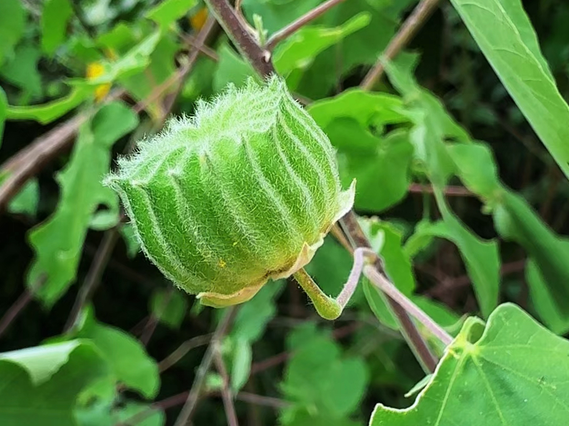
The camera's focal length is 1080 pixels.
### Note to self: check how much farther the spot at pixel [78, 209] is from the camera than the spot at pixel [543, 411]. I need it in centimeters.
10.1 cm

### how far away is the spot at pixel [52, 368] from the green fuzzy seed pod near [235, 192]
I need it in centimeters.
6.9 cm

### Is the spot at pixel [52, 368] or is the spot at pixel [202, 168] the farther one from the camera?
the spot at pixel [52, 368]

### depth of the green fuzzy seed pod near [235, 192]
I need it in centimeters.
10.1 cm

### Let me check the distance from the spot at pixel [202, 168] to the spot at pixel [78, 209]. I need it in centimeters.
11.5 cm

